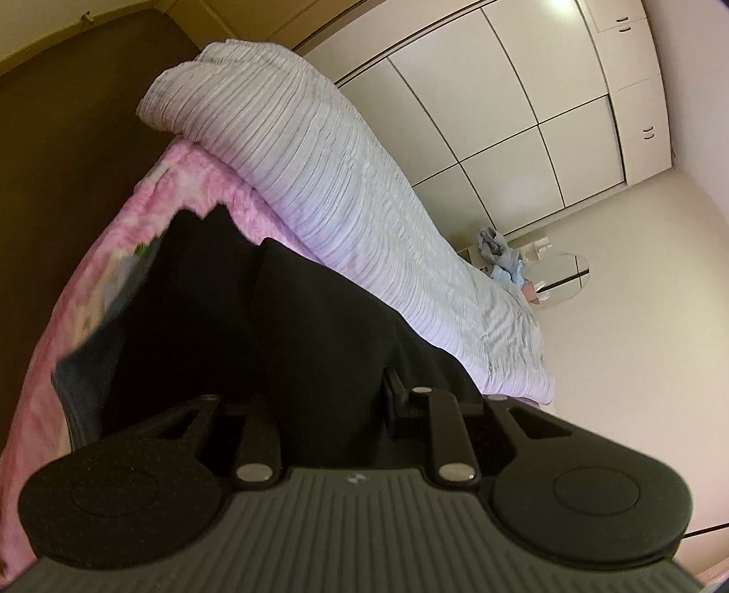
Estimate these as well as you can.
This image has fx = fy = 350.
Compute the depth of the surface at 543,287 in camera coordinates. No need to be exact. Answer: ~226 cm
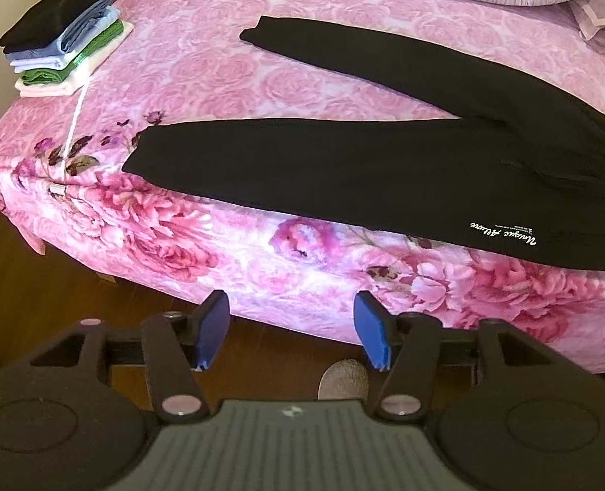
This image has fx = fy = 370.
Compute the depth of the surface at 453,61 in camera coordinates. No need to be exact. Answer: ~62 cm
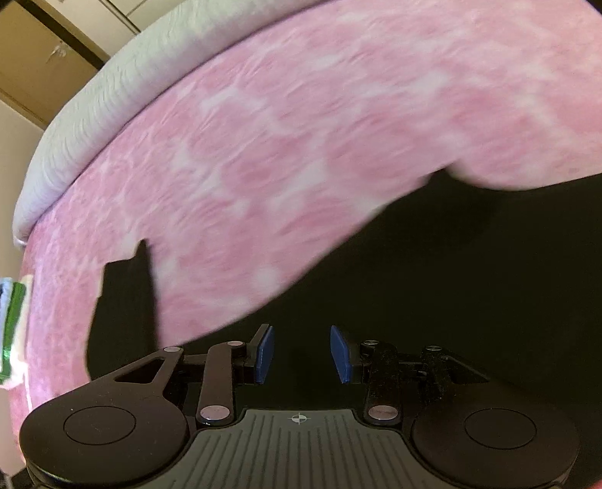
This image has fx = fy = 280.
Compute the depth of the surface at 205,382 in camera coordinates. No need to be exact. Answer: ~7 cm
